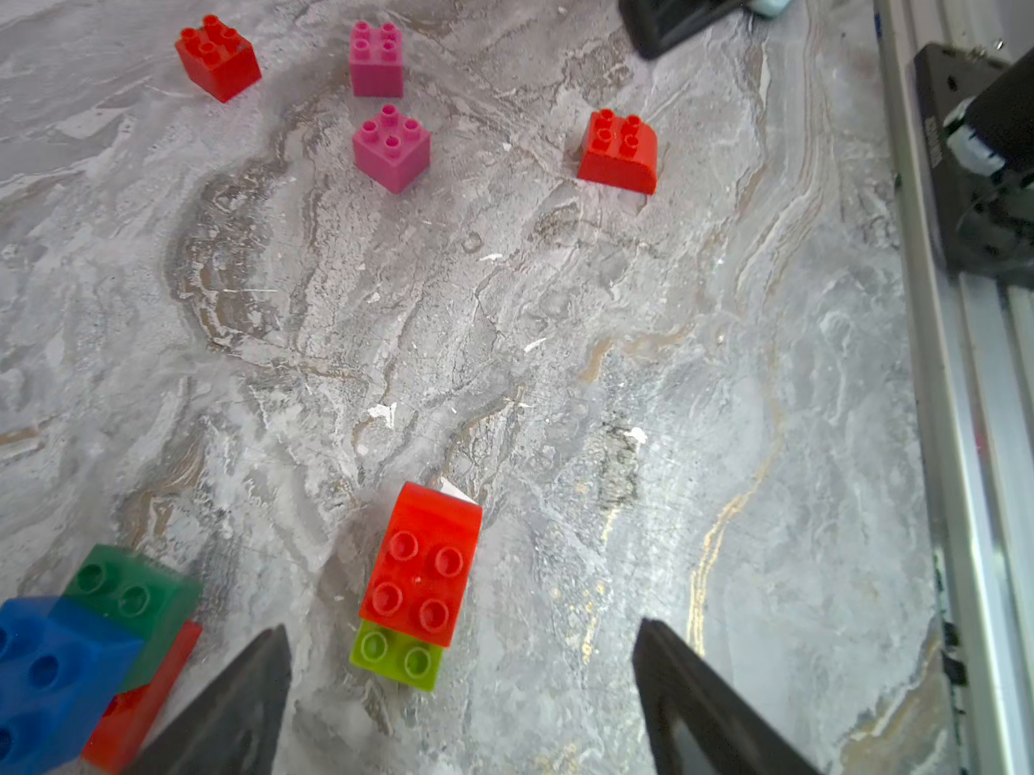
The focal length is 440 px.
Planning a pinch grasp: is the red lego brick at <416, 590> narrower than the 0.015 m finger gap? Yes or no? No
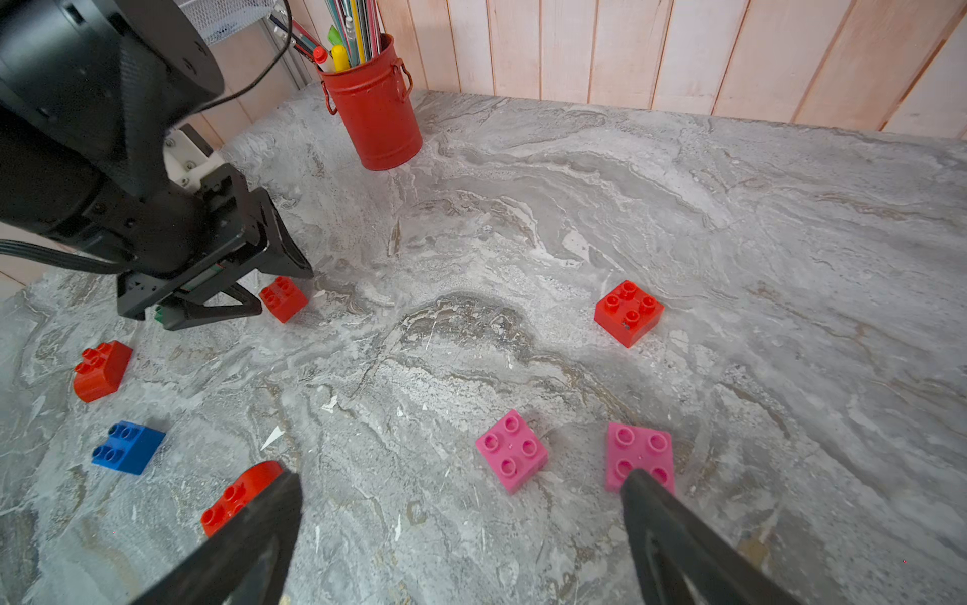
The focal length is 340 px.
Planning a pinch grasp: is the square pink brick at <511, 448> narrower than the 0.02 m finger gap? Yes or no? No
